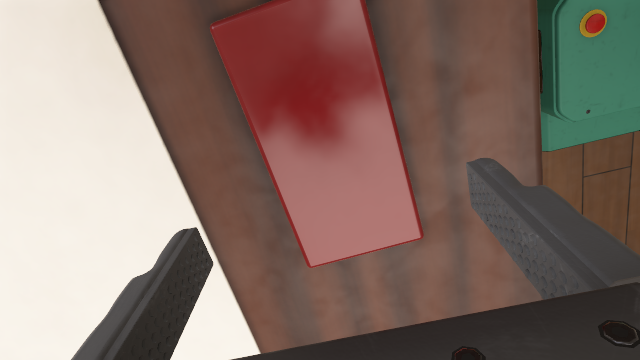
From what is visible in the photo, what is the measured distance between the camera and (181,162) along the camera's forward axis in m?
0.252

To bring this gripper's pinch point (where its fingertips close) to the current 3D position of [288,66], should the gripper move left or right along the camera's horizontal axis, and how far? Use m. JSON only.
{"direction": "left", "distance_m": 0.023}

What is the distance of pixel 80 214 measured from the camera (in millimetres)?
265

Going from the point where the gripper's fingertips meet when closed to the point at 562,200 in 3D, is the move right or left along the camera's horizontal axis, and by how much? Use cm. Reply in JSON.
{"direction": "right", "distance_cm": 6.3}

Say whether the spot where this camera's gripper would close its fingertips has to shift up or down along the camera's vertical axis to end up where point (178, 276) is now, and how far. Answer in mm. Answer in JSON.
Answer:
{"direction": "down", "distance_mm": 20}

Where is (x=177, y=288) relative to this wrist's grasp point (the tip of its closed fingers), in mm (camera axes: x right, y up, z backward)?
(-54, -23, 23)

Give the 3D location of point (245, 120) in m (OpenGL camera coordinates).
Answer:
(-0.048, 0.039, -0.240)

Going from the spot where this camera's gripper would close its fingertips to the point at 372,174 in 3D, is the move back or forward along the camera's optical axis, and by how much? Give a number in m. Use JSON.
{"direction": "forward", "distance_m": 0.093}

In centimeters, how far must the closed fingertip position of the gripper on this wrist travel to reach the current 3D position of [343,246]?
12.1

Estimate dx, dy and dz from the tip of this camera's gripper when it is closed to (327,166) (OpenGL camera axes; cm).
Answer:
(0.0, 2.4, -9.1)

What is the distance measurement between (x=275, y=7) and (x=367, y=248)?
0.557ft

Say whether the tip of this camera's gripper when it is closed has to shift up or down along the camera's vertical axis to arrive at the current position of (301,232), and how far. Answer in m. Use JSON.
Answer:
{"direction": "down", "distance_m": 0.023}

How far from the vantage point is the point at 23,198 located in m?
0.261

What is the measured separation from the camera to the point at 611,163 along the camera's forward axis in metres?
1.044

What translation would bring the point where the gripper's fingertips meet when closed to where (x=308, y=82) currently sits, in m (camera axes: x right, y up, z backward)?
(-0.012, 0.074, -0.070)

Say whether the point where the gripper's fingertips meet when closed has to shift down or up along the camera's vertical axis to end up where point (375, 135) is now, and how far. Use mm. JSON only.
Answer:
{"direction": "up", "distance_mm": 43}

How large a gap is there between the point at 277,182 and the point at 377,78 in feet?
0.305

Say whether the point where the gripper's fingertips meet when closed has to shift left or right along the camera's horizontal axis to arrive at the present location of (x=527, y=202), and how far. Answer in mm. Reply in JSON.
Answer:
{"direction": "right", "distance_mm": 55}

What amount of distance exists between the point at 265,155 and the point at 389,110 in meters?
0.084

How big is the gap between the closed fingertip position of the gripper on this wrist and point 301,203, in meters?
0.104
